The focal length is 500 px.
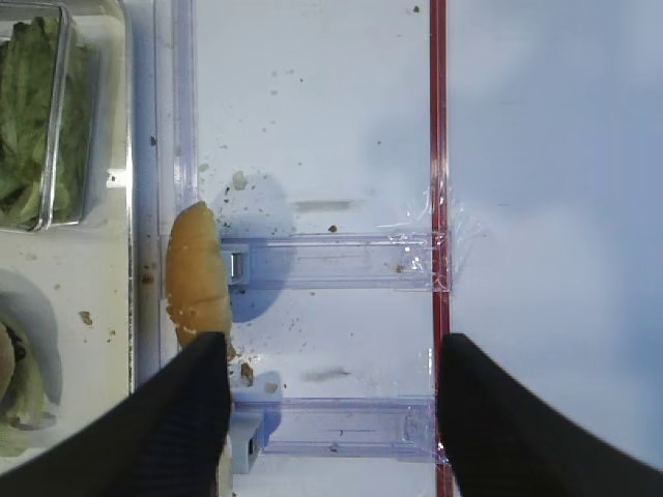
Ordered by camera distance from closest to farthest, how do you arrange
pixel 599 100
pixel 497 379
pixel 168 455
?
pixel 168 455, pixel 497 379, pixel 599 100

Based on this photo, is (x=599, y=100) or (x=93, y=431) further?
(x=599, y=100)

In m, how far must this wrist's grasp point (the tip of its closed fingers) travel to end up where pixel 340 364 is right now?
0.217

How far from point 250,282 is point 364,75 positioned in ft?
0.506

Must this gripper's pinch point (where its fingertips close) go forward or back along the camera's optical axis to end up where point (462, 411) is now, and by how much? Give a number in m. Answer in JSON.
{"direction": "back", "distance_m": 0.037}

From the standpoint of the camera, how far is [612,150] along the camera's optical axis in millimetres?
319

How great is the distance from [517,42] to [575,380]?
0.216 metres

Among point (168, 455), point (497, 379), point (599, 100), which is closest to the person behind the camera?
point (168, 455)

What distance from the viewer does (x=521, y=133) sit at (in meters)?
0.323

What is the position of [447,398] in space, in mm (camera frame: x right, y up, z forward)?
(19, -28, 87)

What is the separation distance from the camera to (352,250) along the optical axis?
329 mm

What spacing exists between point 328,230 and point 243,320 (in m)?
0.082

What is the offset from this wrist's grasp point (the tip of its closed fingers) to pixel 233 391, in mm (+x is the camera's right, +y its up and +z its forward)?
(-18, 5, -30)

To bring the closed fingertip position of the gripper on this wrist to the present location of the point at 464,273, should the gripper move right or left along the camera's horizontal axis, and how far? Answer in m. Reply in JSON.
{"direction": "right", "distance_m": 0.084}

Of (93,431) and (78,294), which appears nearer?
(93,431)

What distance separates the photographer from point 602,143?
1.049 feet

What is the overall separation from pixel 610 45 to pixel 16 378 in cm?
42.4

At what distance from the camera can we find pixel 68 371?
33.8cm

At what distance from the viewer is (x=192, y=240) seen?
0.836ft

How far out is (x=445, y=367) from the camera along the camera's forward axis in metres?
0.114

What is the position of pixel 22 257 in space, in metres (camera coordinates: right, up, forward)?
(-0.208, -0.016, 0.339)

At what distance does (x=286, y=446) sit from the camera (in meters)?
0.332

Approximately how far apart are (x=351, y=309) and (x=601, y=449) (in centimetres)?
25.9

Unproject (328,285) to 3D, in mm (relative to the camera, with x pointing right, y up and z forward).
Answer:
(-4, -34, 330)

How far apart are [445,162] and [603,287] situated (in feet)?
0.413

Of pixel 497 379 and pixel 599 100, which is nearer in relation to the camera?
pixel 497 379

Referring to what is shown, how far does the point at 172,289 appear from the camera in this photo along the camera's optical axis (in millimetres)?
256
